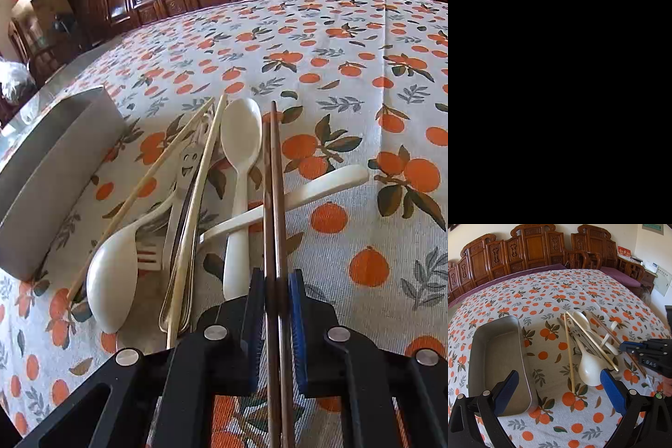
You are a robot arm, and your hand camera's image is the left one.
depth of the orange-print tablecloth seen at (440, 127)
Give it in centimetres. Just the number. 15.5
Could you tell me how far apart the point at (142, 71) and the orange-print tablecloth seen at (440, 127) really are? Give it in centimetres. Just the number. 42.3
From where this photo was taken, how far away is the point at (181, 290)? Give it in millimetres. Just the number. 146
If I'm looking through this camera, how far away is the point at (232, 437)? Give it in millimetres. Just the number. 105
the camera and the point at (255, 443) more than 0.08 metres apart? Yes
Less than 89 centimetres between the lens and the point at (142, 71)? Yes
